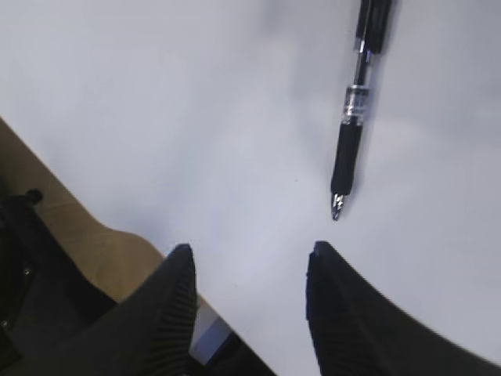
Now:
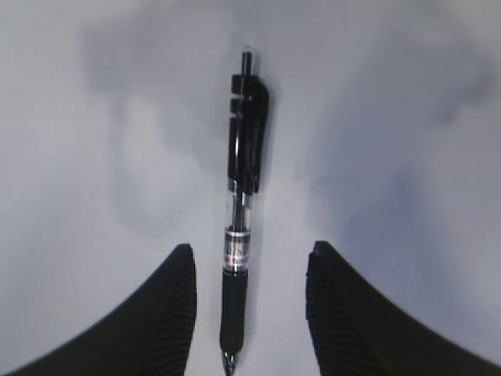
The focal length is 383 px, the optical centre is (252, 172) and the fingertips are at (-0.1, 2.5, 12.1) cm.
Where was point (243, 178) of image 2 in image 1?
[370, 38]
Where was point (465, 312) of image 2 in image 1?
out of view
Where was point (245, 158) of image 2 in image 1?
[372, 20]
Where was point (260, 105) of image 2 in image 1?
out of view
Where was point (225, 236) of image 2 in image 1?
[347, 90]
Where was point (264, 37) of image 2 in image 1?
out of view
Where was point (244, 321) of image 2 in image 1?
[354, 171]
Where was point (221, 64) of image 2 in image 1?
out of view
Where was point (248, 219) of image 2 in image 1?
[369, 76]
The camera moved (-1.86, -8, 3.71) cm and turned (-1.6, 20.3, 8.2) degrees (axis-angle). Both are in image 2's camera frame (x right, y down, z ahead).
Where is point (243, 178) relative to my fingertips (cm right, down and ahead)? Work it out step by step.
Match in image 1: (370, 38)
Lens distortion: small
Without the rotation = (370, 38) rotated by (1.6, -20.3, -8.2) degrees = (211, 25)
Shift in y = 25 − 178 = -153 px
Pixels from centre = 25 − 172 = -147 px
Depth = (focal length × move down − pixels from centre × move ahead) / shift = (383 × (-8) − (-147) × 3.71) / (-153) = (-3064 − (-545.37)) / (-153) = -2518.63 / (-153) = 16.5 cm
Right of the camera = (x − centre x) × depth / focal length = (243 − 252) × 16.5 / 383 = -0.4 cm
Down from the camera = (y − centre y) × depth / focal length = (178 − 172) × 16.5 / 383 = 0.3 cm
Offset = (right, down, depth) − fingertips = (-0.4, 0.3, 16.5) − (-0.1, 2.5, 12.1) = (-0.3, -2.2, 4.4) cm
Would closing now pinch that exact spot? no
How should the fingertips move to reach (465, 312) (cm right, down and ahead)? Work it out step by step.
Match in image 1: out of view, so can't triangulate
Depth by eye ≈ 17.0 cm
Right of the camera ≈ 9.3 cm
Down from the camera ≈ 6.1 cm
Offset = (right, down, depth) − fingertips = (9.3, 6.1, 17.0) − (-0.1, 2.5, 12.1) = (9.4, 3.6, 4.9) cm
Would closing now pinch that exact spot? no
